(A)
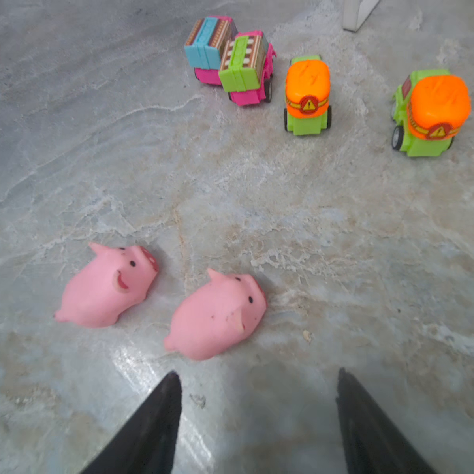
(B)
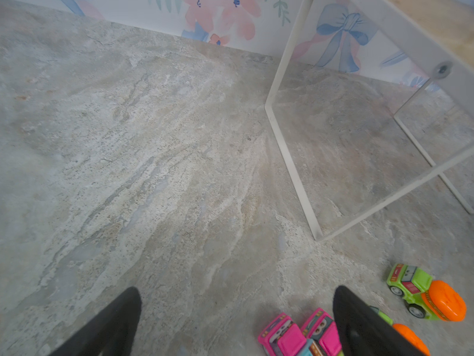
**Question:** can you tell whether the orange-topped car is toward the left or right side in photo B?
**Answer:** Right

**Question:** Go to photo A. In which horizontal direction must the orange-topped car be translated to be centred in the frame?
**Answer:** Left

